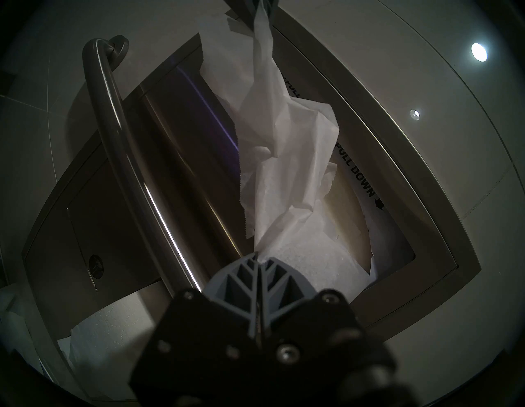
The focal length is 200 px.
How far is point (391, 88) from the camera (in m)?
0.19
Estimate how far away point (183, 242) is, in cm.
17.8
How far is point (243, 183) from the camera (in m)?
0.16
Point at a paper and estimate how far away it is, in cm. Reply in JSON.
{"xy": [287, 134], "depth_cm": 14.1}
